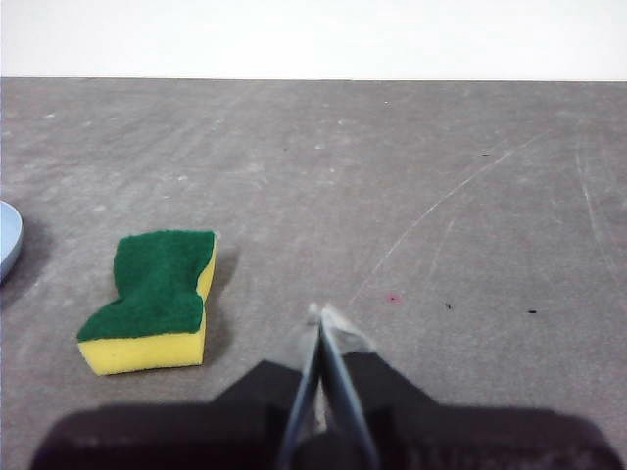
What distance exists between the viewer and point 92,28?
77.4 cm

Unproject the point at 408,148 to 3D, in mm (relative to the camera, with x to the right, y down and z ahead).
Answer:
(100, -98, 508)

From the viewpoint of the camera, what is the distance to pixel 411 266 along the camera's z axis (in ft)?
1.087

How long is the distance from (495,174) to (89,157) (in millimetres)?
451

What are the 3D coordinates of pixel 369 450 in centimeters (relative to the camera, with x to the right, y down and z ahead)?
(0.8, 3.5, 7.2)

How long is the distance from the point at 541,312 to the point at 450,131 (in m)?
0.314

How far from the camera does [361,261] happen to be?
339mm

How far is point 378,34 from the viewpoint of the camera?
706 mm

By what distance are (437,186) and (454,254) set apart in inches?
4.29

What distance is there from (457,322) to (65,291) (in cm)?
27.6

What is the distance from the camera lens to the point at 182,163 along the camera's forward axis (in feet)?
1.628

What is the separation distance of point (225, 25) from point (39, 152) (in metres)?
0.366

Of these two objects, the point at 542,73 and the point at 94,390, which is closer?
the point at 94,390

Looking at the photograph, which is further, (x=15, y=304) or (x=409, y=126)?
(x=409, y=126)

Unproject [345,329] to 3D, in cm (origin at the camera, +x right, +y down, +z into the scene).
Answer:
(0.6, 2.5, 11.6)

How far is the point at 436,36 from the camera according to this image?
694mm

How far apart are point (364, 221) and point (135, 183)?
0.804 feet

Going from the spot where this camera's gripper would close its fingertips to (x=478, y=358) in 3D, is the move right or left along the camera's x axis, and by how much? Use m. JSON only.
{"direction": "right", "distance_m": 0.092}

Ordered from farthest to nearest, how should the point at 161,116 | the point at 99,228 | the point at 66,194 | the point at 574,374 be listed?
the point at 161,116 → the point at 66,194 → the point at 99,228 → the point at 574,374

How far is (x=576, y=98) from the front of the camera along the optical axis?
2.077ft

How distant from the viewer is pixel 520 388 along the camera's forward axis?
24.3 centimetres

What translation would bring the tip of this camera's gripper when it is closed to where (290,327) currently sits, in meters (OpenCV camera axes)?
(-0.020, 0.035, 0.152)

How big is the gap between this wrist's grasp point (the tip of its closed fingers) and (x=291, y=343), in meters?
0.027

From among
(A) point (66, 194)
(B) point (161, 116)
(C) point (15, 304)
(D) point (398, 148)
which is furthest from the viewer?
(B) point (161, 116)

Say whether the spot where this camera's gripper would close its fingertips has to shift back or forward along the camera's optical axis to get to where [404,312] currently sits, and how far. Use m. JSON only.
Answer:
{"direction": "forward", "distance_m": 0.159}

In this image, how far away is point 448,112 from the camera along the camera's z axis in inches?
23.78
